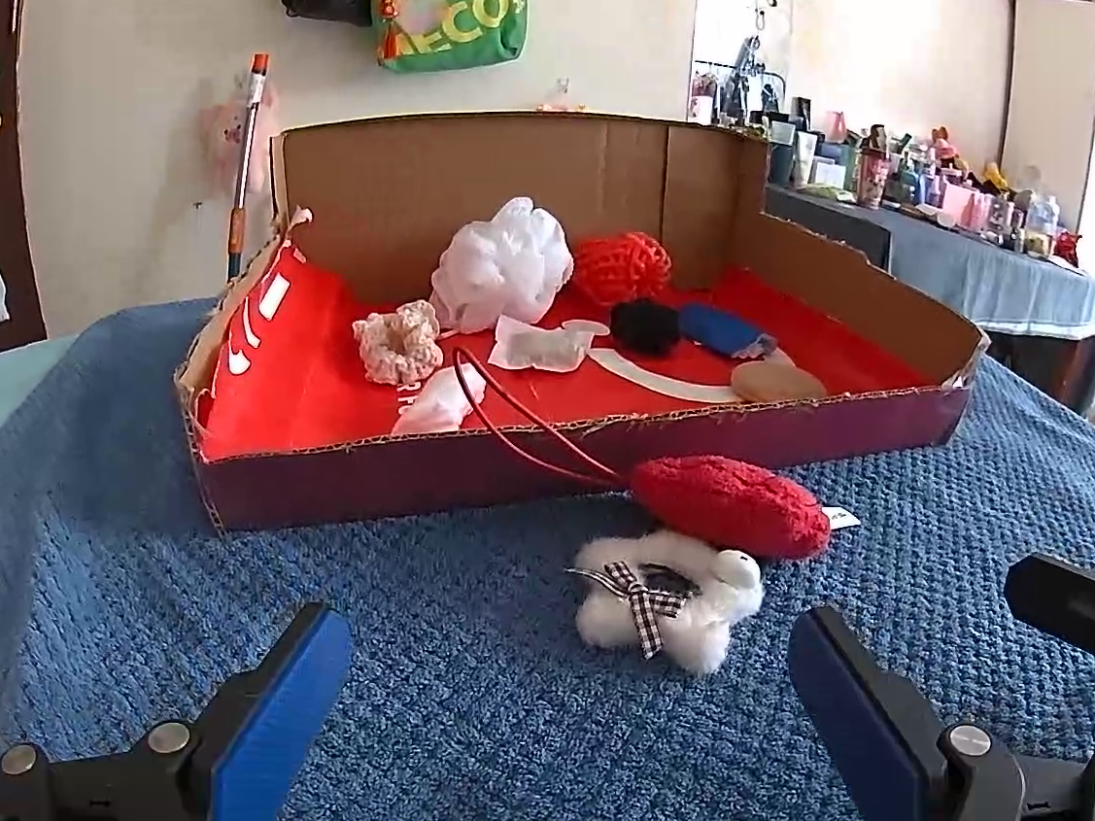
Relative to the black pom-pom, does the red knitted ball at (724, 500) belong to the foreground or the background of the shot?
The foreground
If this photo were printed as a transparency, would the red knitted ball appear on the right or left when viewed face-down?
Left
